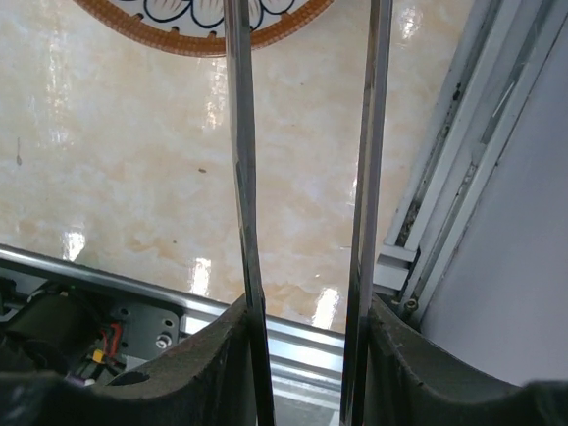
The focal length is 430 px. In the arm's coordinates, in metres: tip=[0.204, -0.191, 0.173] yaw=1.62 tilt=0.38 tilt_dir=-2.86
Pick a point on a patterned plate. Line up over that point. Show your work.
Patterned plate: pixel (175, 25)
Going straight down, the gripper lands at: (335, 156)
Offset right in the image ≈ -0.090 m
Offset up in the image ≈ 0.081 m
Image right, in the arm's axes = (cos(yaw), sin(yaw)) = (cos(1.62), sin(1.62)) = (-0.049, 0.999)
Image up, in the arm's axes = (-sin(yaw), cos(yaw)) = (-0.999, -0.049)
Move = offset right × image right + offset up × image up = -0.090 × (-0.049, 0.999) + 0.081 × (-0.999, -0.049) = (-0.077, -0.094) m
Target = tip + move = (0.204, -0.191) + (-0.077, -0.094) = (0.127, -0.285) m
Length of the move = √((-0.077)² + (-0.094)²) = 0.122 m
Already lined up (within 0.02 m)? 0.122 ≥ 0.02, so no
